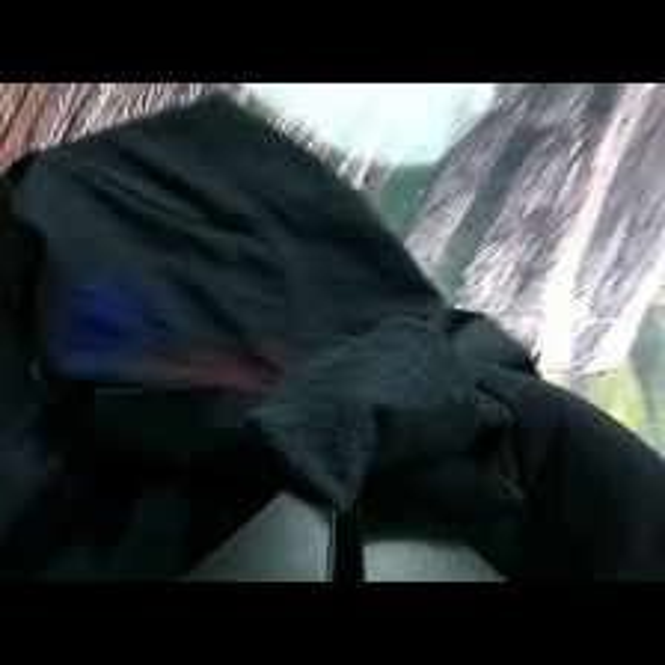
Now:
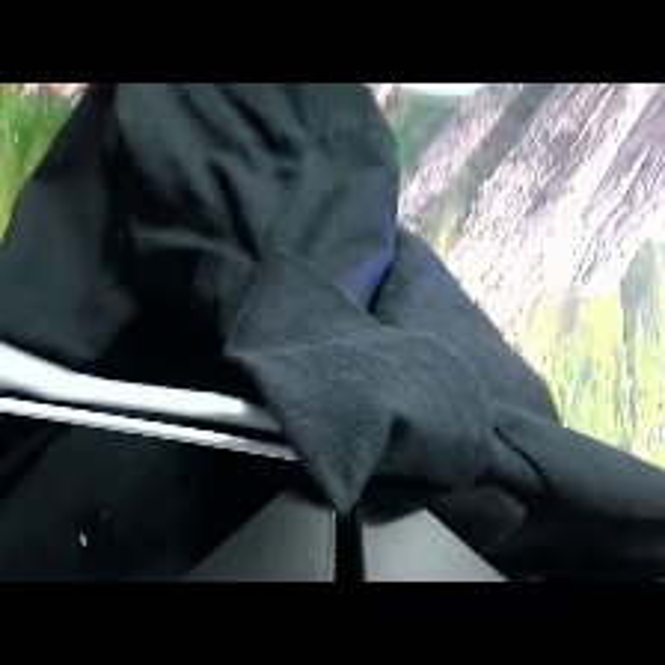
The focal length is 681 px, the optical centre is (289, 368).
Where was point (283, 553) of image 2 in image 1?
on the gripper
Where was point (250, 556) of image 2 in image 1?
on the gripper
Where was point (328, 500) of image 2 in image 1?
on the gripper
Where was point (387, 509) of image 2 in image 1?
on the gripper
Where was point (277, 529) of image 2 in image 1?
on the gripper
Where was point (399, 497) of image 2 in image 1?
on the gripper
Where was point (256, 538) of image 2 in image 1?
on the gripper
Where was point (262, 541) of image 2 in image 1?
on the gripper
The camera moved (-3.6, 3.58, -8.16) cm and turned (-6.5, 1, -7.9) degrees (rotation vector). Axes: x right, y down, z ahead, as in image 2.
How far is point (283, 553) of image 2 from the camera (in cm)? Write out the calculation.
Match in image 1: it moves with the camera, so can't triangulate
Estimated depth ~ 11.1 cm
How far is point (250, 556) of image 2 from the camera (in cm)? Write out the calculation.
Match in image 1: it moves with the camera, so can't triangulate
Estimated depth ~ 11.0 cm
